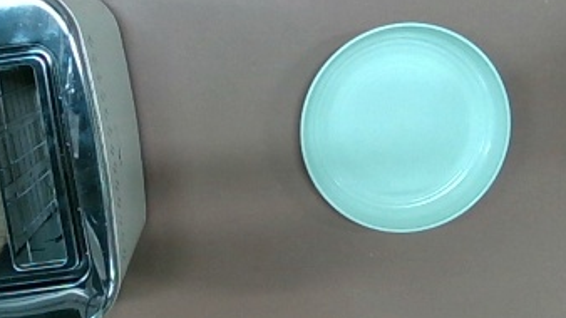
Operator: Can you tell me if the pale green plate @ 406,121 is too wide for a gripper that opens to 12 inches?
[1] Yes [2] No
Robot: 2
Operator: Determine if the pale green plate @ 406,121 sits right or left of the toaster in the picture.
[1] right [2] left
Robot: 1
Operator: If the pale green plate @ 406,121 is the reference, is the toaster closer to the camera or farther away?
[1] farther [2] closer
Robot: 2
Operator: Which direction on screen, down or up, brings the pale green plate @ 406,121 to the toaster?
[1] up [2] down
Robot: 1
